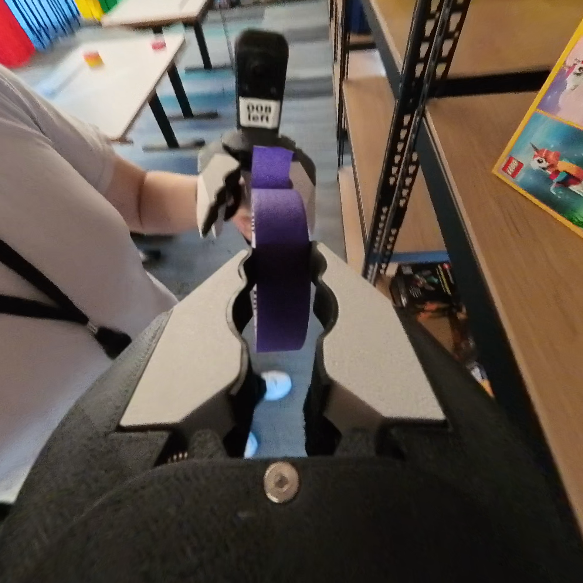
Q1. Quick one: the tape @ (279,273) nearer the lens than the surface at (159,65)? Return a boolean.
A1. True

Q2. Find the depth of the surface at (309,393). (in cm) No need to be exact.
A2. Roughly 137 cm.

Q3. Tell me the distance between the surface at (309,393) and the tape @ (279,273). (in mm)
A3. Roughly 1325 mm.

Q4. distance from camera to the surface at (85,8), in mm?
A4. Roughly 4323 mm.

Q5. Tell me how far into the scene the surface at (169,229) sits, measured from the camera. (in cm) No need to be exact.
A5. Roughly 48 cm.

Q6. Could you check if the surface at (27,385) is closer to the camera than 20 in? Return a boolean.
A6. True

